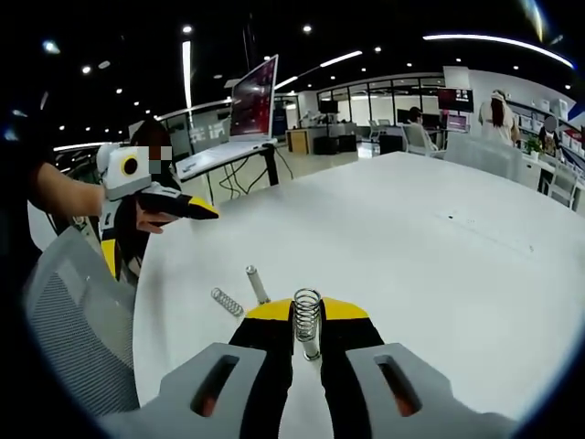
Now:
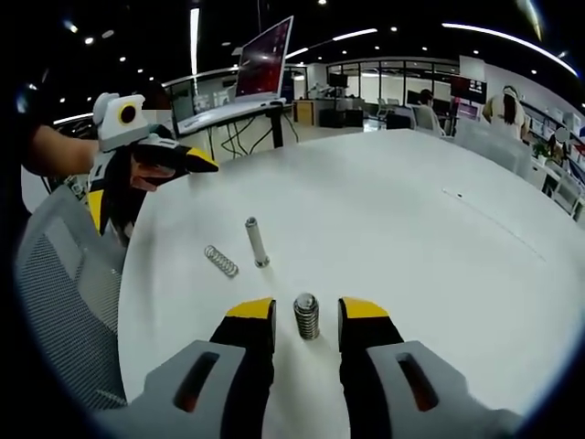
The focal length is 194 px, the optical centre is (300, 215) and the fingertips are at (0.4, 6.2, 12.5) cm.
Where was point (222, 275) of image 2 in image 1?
[228, 315]
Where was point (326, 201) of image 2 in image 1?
[321, 241]
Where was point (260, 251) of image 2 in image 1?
[261, 293]
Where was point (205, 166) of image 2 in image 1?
[206, 214]
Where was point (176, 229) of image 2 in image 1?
[183, 271]
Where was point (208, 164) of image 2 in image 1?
[209, 212]
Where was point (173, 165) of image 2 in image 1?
[176, 213]
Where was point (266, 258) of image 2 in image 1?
[267, 299]
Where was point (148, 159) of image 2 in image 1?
[152, 207]
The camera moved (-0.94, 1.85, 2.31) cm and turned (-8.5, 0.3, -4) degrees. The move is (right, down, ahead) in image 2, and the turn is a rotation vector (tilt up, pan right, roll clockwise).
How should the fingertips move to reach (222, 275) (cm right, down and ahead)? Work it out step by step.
Same point in image 1: (228, 315)
Lens distortion: too large to triangulate
Depth ≈ 19.4 cm
Right of the camera ≈ -8.6 cm
Down from the camera ≈ 6.6 cm
From the fingertips = (right, down, depth) − fingertips = (-8.6, 6.6, 19.4) − (0.4, 6.2, 12.5) = (-9.0, 0.4, 6.9) cm
If I closed now, would that point be between the fingertips? no
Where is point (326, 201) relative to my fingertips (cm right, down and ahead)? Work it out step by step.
Same point in image 1: (321, 241)
Lens distortion: too large to triangulate
Depth ≈ 30.3 cm
Right of the camera = (x − centre x) × depth ÷ focal length = (326 − 300) × 30.3 ÷ 194 = 4.1 cm
Down from the camera = (y − centre y) × depth ÷ focal length = (201 − 215) × 30.3 ÷ 194 = -2.2 cm
From the fingertips = (right, down, depth) − fingertips = (4.1, -2.2, 30.3) − (0.4, 6.2, 12.5) = (3.7, -8.4, 17.8) cm
If I closed now, would that point be between the fingertips? no
